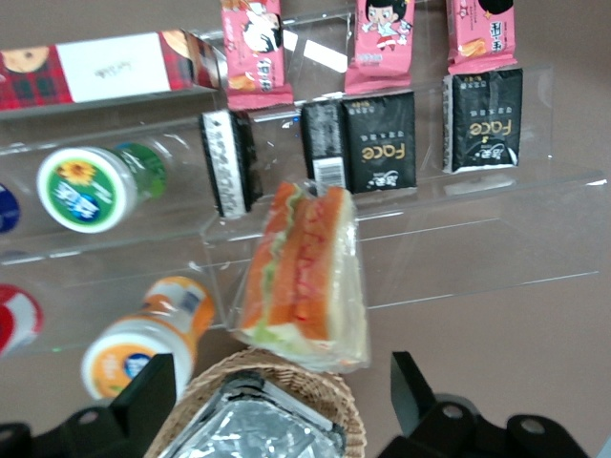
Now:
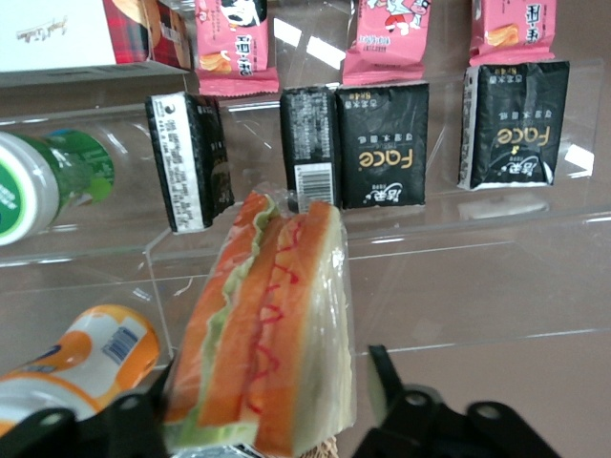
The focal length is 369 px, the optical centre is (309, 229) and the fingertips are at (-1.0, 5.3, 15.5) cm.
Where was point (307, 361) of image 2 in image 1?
[334, 290]
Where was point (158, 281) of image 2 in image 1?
[212, 257]
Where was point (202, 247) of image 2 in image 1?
[243, 229]
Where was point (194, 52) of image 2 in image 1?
[221, 73]
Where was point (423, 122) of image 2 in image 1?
[411, 122]
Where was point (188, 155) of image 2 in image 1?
[232, 157]
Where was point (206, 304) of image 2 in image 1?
[259, 260]
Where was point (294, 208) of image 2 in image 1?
[314, 193]
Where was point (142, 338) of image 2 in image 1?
[203, 300]
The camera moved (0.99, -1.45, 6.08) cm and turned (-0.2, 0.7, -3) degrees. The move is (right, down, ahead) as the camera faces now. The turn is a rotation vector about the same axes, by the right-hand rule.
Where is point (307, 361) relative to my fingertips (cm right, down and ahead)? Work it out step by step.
Match in image 1: (334, 290)
Lens distortion: small
Without the rotation = (334, 290) rotated by (0.2, -0.7, 3) degrees = (326, 290)
Shift in y = 290 - 361 = -71 px
Pixels from centre = 290 - 229 = 61 px
Depth = (focal length * move down - pixels from centre * move ahead) / shift = (369 * (-1.45) - 61 * 6.08) / (-71) = (-535.05 - 370.88) / (-71) = -905.93 / (-71) = 12.8 cm
Right of the camera = (x - centre x) * depth / focal length = (307 - 309) * 12.8 / 369 = -0.1 cm
Down from the camera = (y - centre y) * depth / focal length = (361 - 229) * 12.8 / 369 = 4.6 cm
From the fingertips = (right, down, depth) - fingertips = (-0.1, 4.6, 12.8) - (-1.0, 5.3, 15.5) = (0.9, -0.7, -2.7) cm
Is that point where the fingertips would close? maybe
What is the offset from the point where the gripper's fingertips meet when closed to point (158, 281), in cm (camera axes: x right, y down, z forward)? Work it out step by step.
Match in image 1: (212, 257)
Lens distortion: small
Without the rotation = (212, 257) rotated by (0.2, -0.7, 3) degrees = (206, 251)
Shift in x = 206 - 158 = 48 px
Pixels from centre = 206 - 309 = -103 px
Depth = (focal length * move right - pixels from centre * move ahead) / shift = (369 * 0.99 - (-103) * 6.08) / 48 = (365.31 - (-626.24)) / 48 = 991.55 / 48 = 20.7 cm
Right of the camera = (x - centre x) * depth / focal length = (158 - 309) * 20.7 / 369 = -8.5 cm
Down from the camera = (y - centre y) * depth / focal length = (281 - 229) * 20.7 / 369 = 2.9 cm
From the fingertips = (right, down, depth) - fingertips = (-8.5, 2.9, 20.7) - (-1.0, 5.3, 15.5) = (-7.5, -2.4, 5.2) cm
Is that point where the fingertips would close? no
